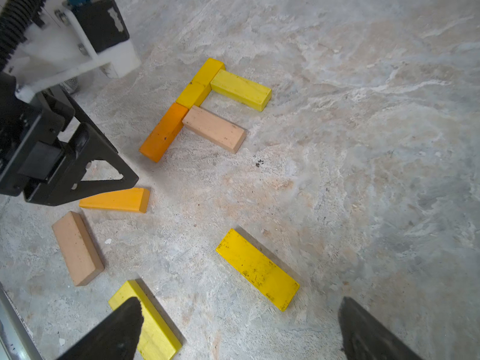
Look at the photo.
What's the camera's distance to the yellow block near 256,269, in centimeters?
21.4 cm, roughly.
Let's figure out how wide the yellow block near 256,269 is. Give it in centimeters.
roughly 3.0 cm
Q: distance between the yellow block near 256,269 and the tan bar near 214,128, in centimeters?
Looks like 18.1 cm.
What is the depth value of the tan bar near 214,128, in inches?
I'd say 11.1 in.
